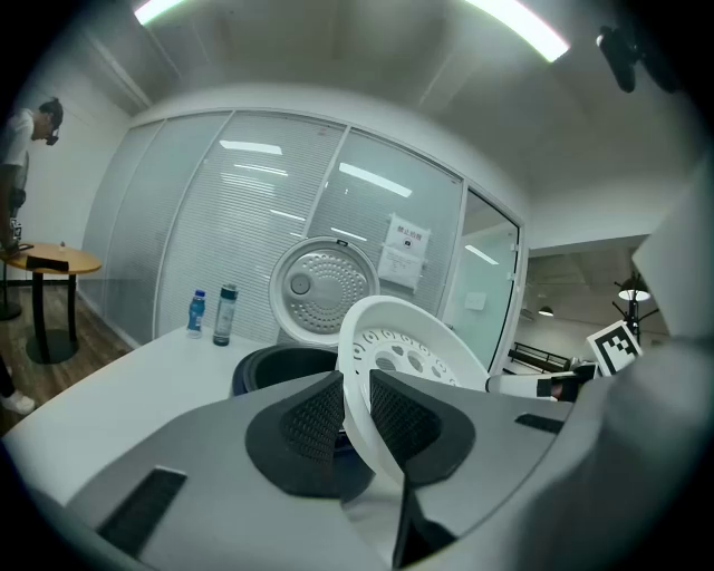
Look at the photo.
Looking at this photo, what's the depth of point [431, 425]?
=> About 56mm
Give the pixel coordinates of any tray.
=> [407, 356]
